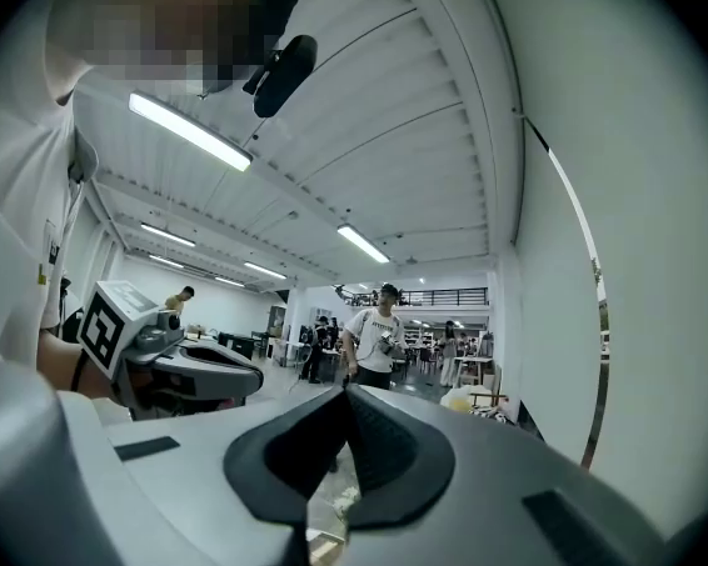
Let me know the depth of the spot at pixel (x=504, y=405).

It's 1.48 meters away.

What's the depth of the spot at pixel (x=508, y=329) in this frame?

That's 1.80 meters.

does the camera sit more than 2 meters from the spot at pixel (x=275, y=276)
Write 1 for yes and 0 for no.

1

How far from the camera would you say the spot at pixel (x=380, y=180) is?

About 1.92 meters.

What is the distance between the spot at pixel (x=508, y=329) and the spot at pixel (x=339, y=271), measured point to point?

That's roughly 3.91 meters.

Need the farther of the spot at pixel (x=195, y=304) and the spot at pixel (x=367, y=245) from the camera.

The farther one is the spot at pixel (x=195, y=304).

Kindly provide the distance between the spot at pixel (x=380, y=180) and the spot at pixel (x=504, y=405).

Approximately 2.79 meters.

